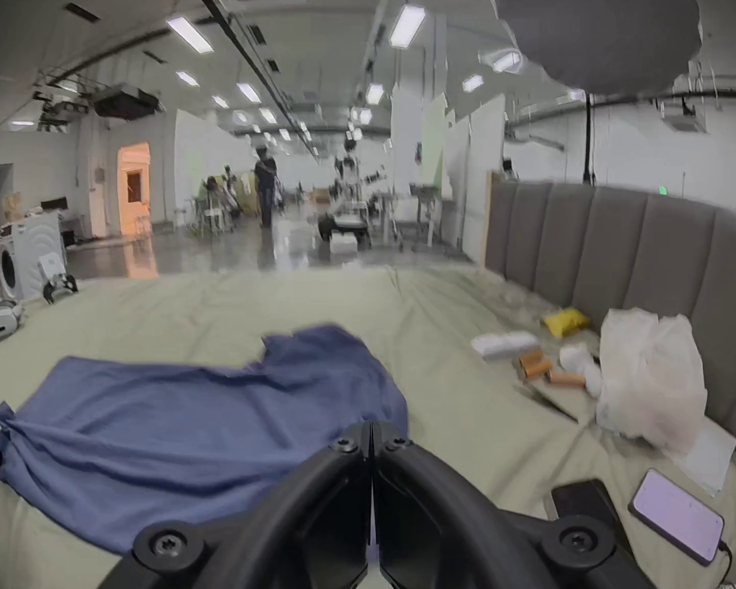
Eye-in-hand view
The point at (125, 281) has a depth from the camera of 85.6 cm.
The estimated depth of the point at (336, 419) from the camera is 34.8 cm.
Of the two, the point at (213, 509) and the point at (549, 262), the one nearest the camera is the point at (213, 509).
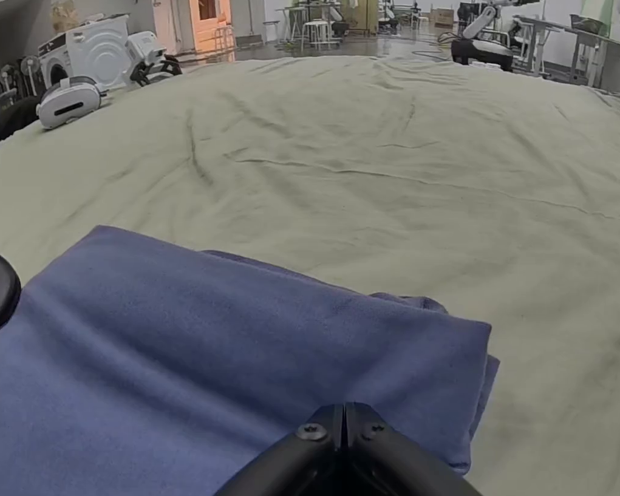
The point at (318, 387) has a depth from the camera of 11.8 cm.
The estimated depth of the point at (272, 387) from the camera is 12.1 cm.
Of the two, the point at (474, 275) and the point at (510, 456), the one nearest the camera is the point at (510, 456).
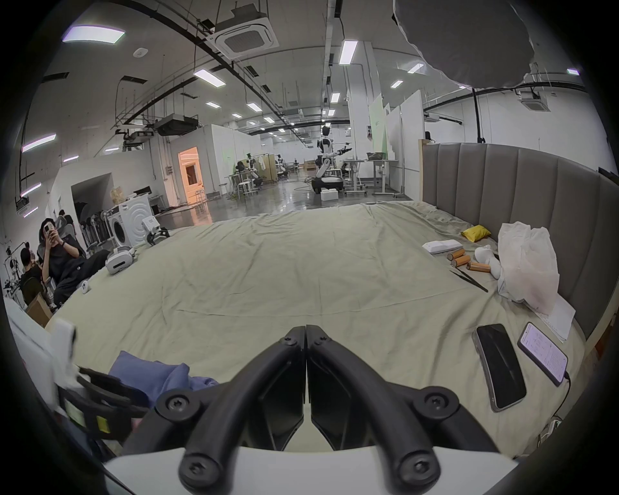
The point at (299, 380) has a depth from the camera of 8.0 cm.
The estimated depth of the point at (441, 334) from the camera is 23.3 cm.
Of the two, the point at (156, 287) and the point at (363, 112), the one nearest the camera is the point at (156, 287).
